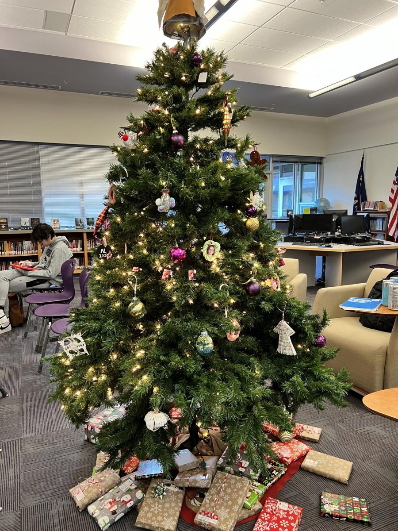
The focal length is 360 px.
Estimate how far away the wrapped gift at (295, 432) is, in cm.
208.0
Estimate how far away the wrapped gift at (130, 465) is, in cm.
183.0
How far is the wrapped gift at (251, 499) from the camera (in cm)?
157.8
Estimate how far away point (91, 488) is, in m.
1.66
